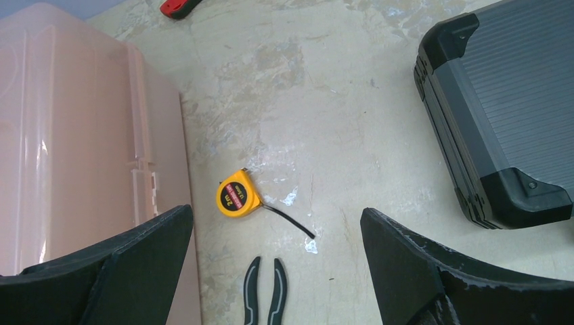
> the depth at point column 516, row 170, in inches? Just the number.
9.6
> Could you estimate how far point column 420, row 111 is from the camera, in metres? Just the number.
0.374
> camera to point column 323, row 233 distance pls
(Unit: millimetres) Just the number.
378
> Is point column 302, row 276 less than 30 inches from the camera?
yes
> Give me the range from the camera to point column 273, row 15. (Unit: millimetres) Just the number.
459
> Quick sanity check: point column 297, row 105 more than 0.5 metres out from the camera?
no
